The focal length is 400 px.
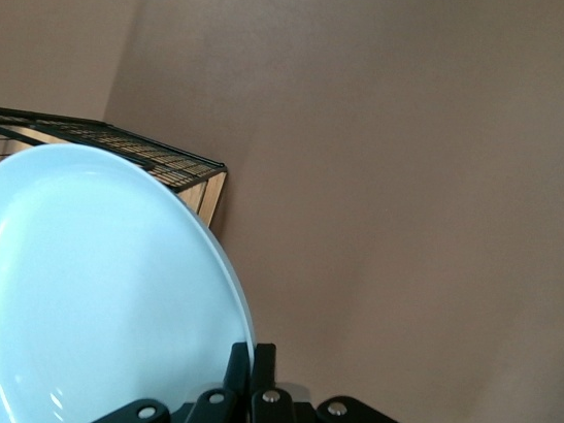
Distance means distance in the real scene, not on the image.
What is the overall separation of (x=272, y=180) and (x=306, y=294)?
15.2cm

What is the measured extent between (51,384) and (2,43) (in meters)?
0.424

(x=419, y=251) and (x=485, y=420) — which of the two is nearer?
(x=419, y=251)

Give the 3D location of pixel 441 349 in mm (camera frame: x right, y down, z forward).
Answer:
(211, 182, 523)

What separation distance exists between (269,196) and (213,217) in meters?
0.072

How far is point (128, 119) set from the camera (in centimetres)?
46.3

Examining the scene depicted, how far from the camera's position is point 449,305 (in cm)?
51.2

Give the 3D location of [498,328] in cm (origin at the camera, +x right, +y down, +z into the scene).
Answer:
(28.4, 15.4, 51.8)

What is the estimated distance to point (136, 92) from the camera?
459 mm

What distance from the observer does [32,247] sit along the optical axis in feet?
0.614

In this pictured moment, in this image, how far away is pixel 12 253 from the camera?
0.627 feet

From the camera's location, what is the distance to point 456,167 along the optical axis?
481 mm

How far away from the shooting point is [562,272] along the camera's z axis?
504mm

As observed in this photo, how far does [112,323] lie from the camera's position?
17.9cm

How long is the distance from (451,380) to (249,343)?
0.484 metres

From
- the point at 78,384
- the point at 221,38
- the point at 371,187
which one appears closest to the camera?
the point at 78,384

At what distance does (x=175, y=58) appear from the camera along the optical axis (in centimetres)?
45.3

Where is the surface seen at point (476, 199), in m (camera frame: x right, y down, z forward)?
(0.239, -0.015, 0.488)

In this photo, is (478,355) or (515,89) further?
(478,355)

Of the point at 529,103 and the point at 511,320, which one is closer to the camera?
the point at 529,103

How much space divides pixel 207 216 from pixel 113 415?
367mm

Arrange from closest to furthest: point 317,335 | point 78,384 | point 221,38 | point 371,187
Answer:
point 78,384 < point 221,38 < point 371,187 < point 317,335

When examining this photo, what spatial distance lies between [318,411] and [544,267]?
51.0 centimetres
